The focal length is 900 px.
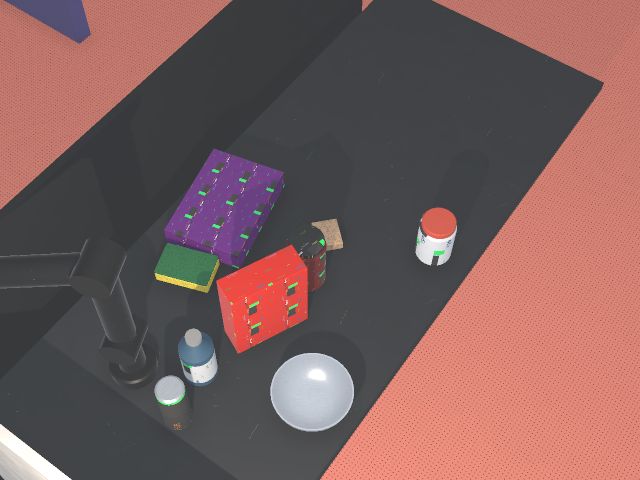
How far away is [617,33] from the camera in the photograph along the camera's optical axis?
313.6 centimetres

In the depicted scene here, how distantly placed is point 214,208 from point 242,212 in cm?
6.0

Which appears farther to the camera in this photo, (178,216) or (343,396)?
(178,216)

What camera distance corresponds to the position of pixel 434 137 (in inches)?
81.62

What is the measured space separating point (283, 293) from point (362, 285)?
24.0 centimetres

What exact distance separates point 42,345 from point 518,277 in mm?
1389

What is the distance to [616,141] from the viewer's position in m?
2.872

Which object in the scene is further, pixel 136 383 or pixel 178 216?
pixel 178 216

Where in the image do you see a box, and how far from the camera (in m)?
[264,298], 1.650 m

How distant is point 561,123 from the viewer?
2101 millimetres

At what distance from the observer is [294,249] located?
5.473ft

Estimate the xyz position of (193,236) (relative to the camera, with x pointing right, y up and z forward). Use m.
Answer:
(-0.261, 0.007, 1.857)

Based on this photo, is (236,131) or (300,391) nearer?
(300,391)

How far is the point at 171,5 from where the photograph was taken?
3.186 metres

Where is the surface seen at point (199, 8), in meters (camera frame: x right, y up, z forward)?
(-0.425, 0.817, 3.179)

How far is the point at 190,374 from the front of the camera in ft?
5.550

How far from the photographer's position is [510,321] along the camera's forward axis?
8.249 ft

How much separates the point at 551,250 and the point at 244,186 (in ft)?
3.655
